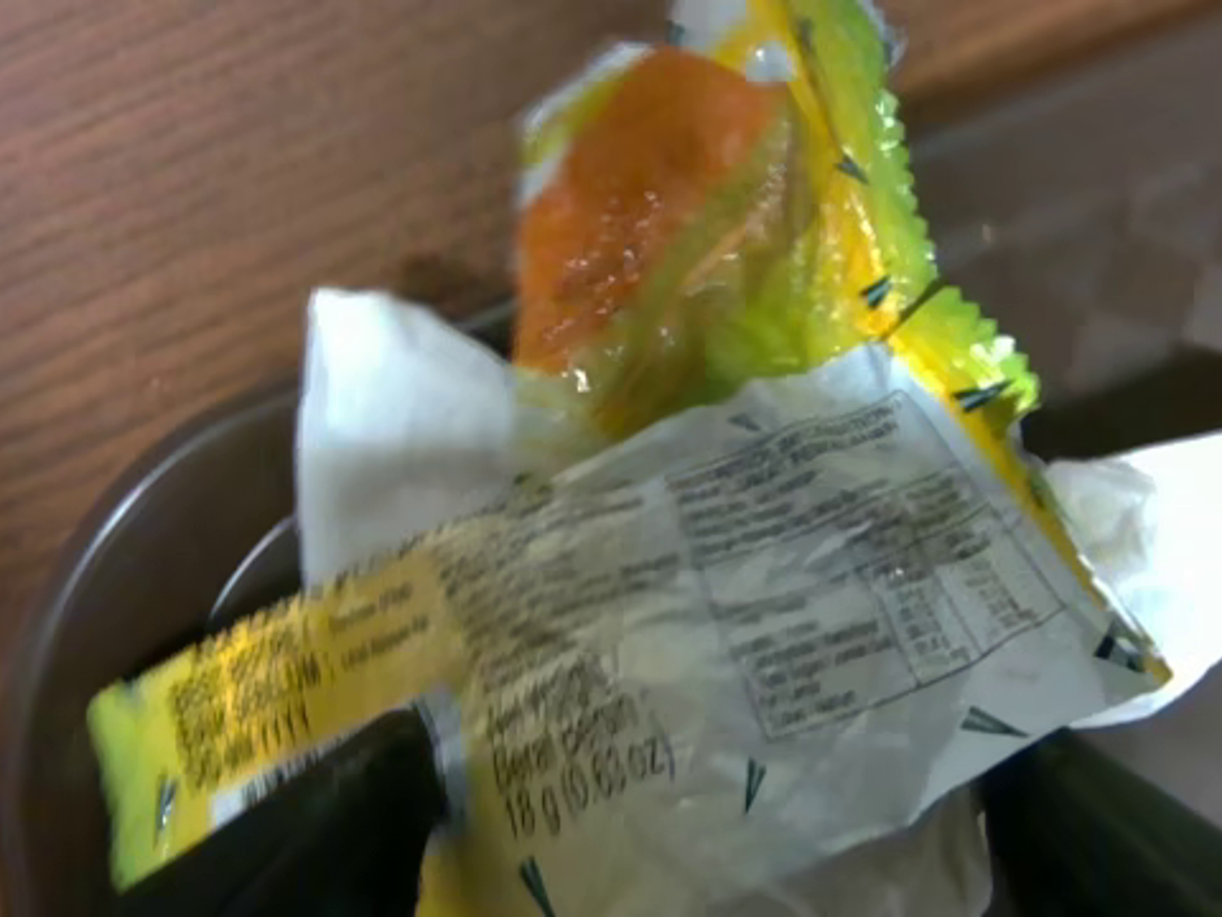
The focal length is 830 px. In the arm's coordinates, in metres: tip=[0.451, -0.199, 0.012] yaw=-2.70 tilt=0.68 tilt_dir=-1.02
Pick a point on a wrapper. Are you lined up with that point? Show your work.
Wrapper: pixel (731, 587)
Where the gripper would land if lowered vertically: (703, 751)
Error right in the picture ≈ 0.004 m
Error up in the picture ≈ 0.018 m
Picture right, in the arm's axes = (cos(yaw), sin(yaw)) = (cos(-2.70), sin(-2.70)) = (-0.904, -0.427)
Picture up, in the arm's axes = (-sin(yaw), cos(yaw)) = (0.427, -0.904)
Move = error right * picture right + error up * picture up = 0.004 * (-0.904, -0.427) + 0.018 * (0.427, -0.904) = (0.004, -0.018) m
Goal = tip + move = (0.451, -0.199) + (0.004, -0.018) = (0.455, -0.217) m
Length of the move = sqrt(0.004^2 + (-0.018)^2) = 0.018 m
Lined up (within 0.02 m)? 0.018 < 0.02, so yes
